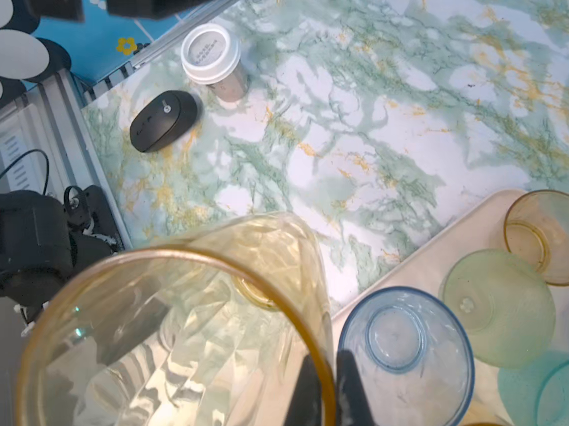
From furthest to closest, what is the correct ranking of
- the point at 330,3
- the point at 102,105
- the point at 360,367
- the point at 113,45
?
the point at 113,45 > the point at 102,105 > the point at 330,3 > the point at 360,367

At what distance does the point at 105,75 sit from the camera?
0.586m

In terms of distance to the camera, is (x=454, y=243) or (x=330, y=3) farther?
(x=330, y=3)

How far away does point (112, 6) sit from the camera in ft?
0.388

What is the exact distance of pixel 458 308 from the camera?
24.9 cm

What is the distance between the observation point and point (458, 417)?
0.202 metres

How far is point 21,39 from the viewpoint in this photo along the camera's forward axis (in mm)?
499

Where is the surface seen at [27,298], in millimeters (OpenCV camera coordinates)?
(-237, 72, 355)

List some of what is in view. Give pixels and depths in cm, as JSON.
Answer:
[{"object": "tabletop", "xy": [438, 95], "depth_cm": 38.7}, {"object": "cup", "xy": [230, 87], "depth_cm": 43.1}]

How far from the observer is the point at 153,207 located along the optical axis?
0.460 m

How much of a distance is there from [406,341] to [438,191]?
0.198 m

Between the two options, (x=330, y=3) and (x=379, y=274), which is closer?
(x=379, y=274)

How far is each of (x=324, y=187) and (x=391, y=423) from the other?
9.49 inches

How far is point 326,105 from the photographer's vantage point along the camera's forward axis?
1.397 ft

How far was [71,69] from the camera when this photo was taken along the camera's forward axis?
1.838 feet

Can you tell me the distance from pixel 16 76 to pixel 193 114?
0.294 m

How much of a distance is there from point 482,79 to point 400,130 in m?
0.116

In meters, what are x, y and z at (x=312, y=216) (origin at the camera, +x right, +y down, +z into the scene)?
(0.037, 0.002, 0.399)
